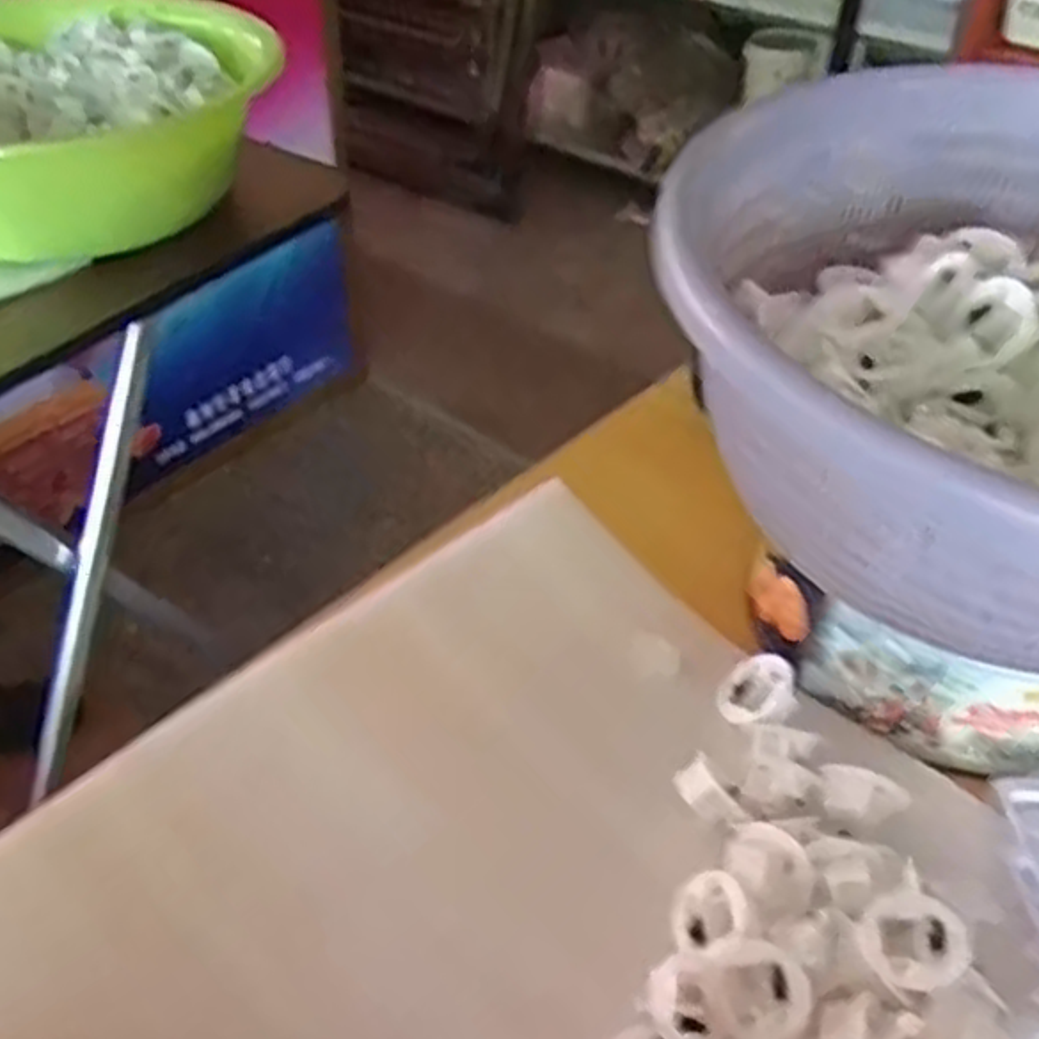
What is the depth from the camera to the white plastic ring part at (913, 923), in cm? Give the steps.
Opposite edges: (875, 899), (953, 983)
Actual size parallel to the image plane ≈ 3.8 cm
Size in pixels = √((953 - 875)² + (983 - 899)²) = 115 px
Focal length ≈ 1100 px
Distance = focal length × actual size / size in pixels = 1100 × 3.8 / 115 = 36.3 cm
